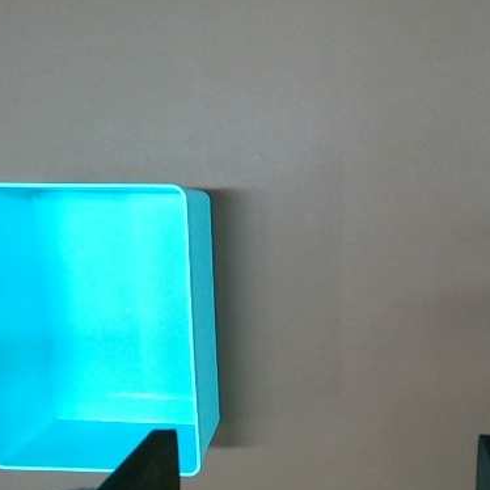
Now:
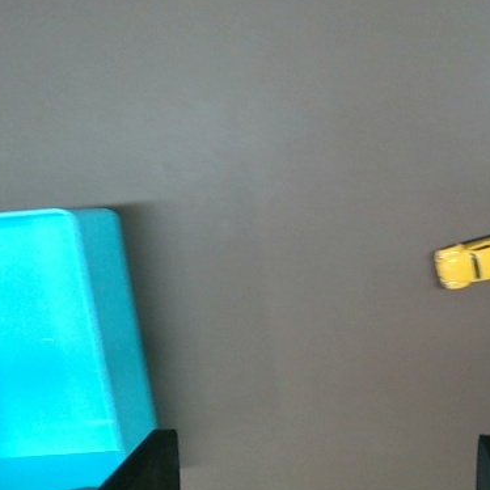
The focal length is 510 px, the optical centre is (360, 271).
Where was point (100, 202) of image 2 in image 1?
[198, 185]
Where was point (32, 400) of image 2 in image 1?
[106, 367]
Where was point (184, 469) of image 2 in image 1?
[241, 449]
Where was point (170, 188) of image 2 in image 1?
[265, 178]
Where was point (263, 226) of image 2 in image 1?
[348, 221]
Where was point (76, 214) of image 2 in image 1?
[185, 192]
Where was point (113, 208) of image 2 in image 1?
[208, 192]
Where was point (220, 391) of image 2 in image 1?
[287, 376]
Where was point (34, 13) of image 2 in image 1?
[161, 7]
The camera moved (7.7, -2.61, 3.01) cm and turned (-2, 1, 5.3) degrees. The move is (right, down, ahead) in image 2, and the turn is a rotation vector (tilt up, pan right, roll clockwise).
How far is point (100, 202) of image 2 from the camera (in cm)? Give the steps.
Same point in image 1: (198, 185)
Lens distortion: small
Corrected for the turn = (198, 185) rotated by (2, -1, -5.3) degrees = (179, 182)
Parallax in x = 179 - 100 = 79 px
Pixels from centre = 179 - 360 = -181 px
Depth = (focal length * move right - pixels from centre * move ahead) / parallax = (510 * 7.7 - (-181) * 3.01) / 79 = (3927 - (-544.81)) / 79 = 4471.81 / 79 = 56.6 cm
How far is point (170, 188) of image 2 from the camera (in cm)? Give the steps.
Same point in image 1: (265, 178)
Lens distortion: small
Corrected for the turn = (265, 178) rotated by (2, -1, -5.3) degrees = (246, 169)
Parallax in x = 246 - 170 = 76 px
Pixels from centre = 246 - 360 = -114 px
Depth = (focal length * move right - pixels from centre * move ahead) / parallax = (510 * 7.7 - (-114) * 3.01) / 76 = (3927 - (-343.14)) / 76 = 4270.14 / 76 = 56.2 cm
